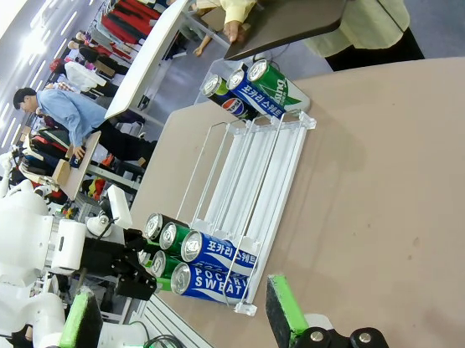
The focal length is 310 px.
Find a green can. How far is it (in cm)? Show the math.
Location: (173, 234)
Edges: (167, 252), (178, 225)
Span in the image = √((178 − 167)² + (252 − 225)²) = 29 px
Actual span ≈ 5.2 cm
Depth = focal length × actual span / span in the image = 310 × 5.2 / 29 = 55.6 cm
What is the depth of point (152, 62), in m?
1.822
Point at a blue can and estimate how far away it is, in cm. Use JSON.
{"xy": [238, 84], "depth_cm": 55.4}
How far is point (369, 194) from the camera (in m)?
0.409
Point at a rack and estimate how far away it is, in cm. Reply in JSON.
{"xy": [240, 208], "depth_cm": 62.2}
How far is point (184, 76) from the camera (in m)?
3.659
